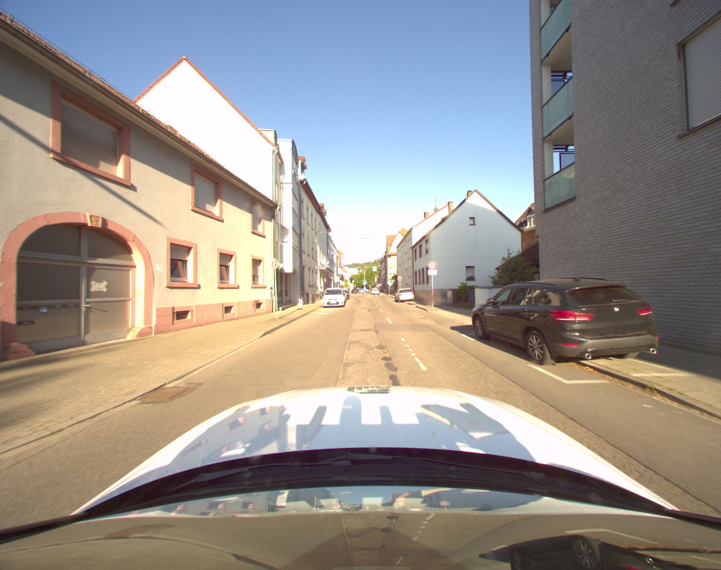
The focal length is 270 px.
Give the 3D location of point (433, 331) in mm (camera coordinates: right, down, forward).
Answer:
(2352, 1623, 9319)

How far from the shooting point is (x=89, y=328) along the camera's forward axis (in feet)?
24.3

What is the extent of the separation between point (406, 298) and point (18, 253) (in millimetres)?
25382

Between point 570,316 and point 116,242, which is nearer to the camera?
point 570,316

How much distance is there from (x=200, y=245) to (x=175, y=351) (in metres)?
5.94

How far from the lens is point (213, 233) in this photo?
1175cm

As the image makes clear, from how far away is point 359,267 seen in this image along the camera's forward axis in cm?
6487

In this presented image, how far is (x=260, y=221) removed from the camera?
15794 millimetres

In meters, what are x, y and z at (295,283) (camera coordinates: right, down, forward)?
(-6.21, 0.02, 23.97)

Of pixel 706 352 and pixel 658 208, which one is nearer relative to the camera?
pixel 706 352

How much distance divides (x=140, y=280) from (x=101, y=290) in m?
1.01

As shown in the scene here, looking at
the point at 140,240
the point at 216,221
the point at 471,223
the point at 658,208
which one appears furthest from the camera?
the point at 471,223

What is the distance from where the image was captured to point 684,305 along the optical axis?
18.8ft

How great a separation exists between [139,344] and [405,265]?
132ft

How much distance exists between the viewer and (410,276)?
4081 cm

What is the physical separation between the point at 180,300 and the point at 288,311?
755 centimetres

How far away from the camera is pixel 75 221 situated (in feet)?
22.5

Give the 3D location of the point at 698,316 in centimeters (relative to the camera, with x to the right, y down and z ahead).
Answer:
(677, 67, 548)

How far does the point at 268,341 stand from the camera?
791 centimetres

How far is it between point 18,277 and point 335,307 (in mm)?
17551

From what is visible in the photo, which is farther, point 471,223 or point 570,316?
point 471,223

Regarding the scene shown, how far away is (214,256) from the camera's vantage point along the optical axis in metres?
11.8

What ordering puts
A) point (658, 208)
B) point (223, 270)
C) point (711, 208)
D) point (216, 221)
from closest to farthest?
point (711, 208) → point (658, 208) → point (216, 221) → point (223, 270)
